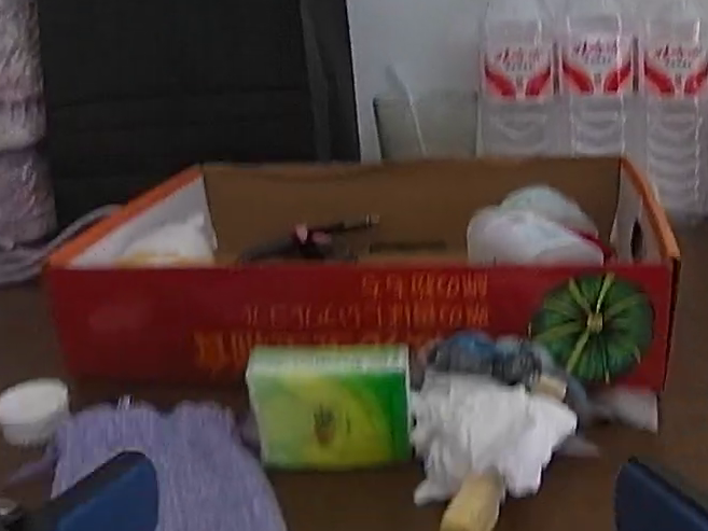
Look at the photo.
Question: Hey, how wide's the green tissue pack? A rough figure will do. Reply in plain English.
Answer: Close to 7 cm.

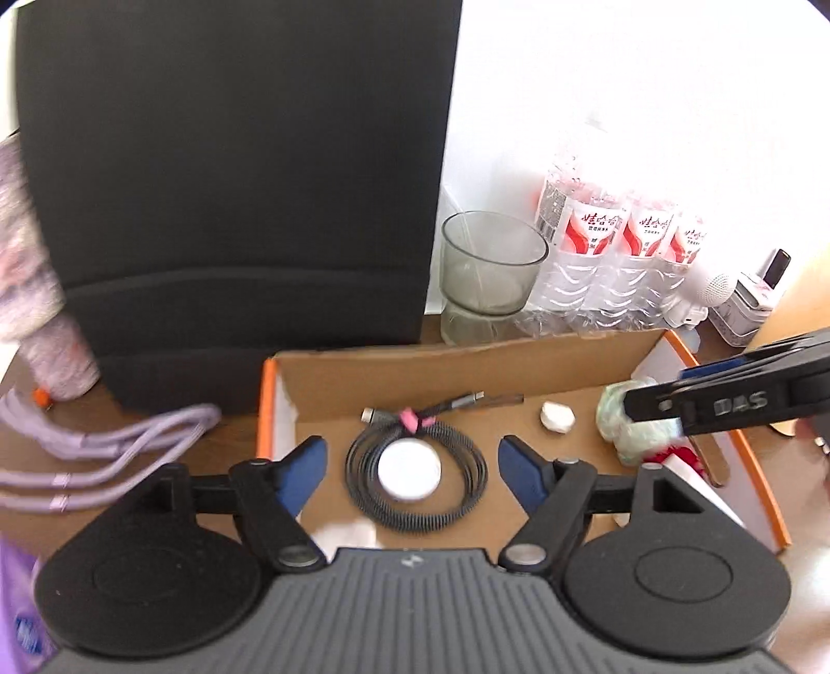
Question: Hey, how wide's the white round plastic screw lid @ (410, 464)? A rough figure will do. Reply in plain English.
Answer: Close to 4 cm.

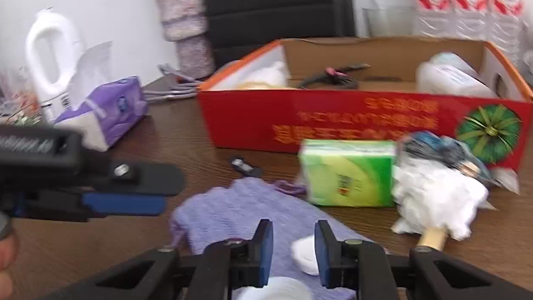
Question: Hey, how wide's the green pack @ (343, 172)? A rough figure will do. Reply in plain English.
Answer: Close to 6 cm.

